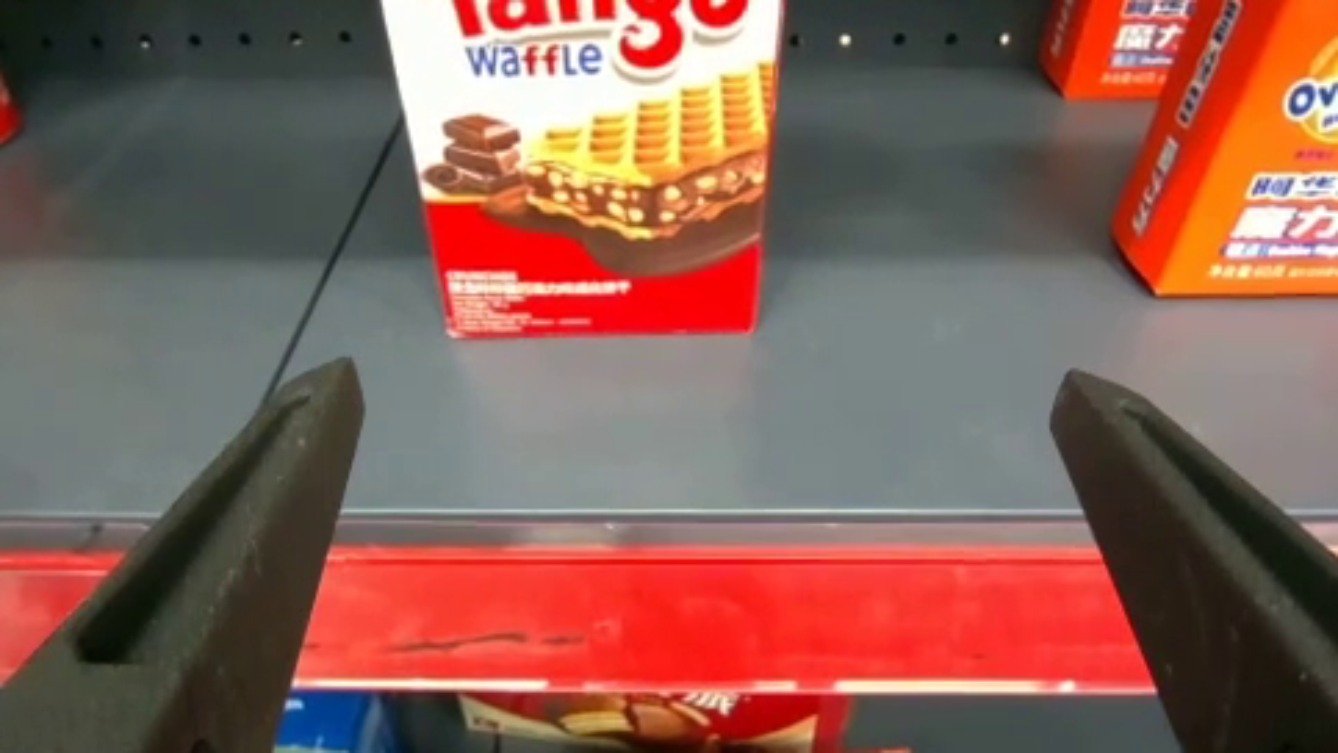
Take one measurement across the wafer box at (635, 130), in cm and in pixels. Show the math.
True span ~ 10.1 cm
Edges: (408, 130), (771, 130)
Span in the image = 771 - 408 = 363 px
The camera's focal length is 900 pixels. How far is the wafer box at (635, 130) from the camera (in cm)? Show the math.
Depth = focal length * true span / span in the image = 900 * 10.1 / 363 = 25.0 cm
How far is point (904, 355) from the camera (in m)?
0.282
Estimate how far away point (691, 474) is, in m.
0.246
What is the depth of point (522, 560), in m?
0.232
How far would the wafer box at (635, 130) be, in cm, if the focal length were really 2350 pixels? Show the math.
Depth = focal length * true span / span in the image = 2350 * 10.1 / 363 = 65.4 cm
